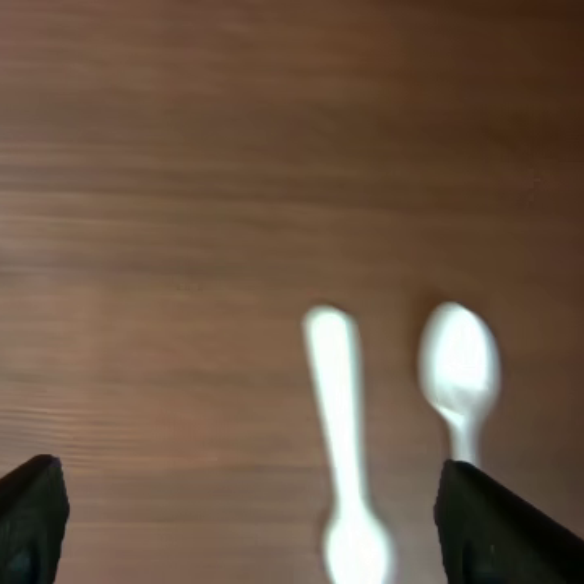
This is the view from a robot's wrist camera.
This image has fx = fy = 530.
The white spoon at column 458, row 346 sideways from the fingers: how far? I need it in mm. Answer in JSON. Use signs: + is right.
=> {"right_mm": 113}
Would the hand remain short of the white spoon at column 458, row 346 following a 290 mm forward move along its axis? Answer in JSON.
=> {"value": false}
